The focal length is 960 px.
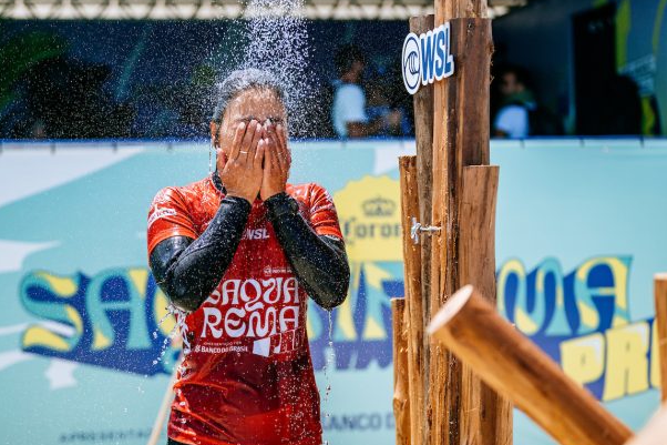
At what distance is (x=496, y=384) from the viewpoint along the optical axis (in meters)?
1.53

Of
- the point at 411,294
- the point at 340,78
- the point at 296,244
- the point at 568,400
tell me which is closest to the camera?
the point at 568,400

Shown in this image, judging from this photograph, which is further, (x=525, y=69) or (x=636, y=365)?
(x=525, y=69)

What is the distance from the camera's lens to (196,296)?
8.77 feet

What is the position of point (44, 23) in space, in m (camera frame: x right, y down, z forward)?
(-3.00, -2.06, 9.97)

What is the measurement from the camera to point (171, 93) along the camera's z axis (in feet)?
17.5

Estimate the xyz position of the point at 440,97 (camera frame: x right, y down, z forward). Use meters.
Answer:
(0.33, -0.39, 2.96)

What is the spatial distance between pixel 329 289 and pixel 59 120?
5063 millimetres

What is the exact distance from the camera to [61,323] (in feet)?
16.5

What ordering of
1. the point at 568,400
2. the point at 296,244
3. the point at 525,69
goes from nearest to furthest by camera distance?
1. the point at 568,400
2. the point at 296,244
3. the point at 525,69

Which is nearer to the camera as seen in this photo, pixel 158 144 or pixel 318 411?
pixel 318 411

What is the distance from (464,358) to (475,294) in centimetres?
11

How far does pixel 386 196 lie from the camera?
209 inches

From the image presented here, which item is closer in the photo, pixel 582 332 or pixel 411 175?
pixel 411 175

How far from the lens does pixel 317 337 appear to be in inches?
205

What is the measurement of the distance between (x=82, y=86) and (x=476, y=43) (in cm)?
755

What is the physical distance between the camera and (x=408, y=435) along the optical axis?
3.60 m

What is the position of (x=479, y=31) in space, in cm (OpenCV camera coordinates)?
(43, -57, 286)

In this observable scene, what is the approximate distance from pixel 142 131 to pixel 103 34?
250 cm

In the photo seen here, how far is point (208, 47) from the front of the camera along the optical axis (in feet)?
30.7

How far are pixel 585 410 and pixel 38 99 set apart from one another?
8857 millimetres

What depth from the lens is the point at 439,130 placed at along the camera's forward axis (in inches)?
116

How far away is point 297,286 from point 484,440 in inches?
28.9
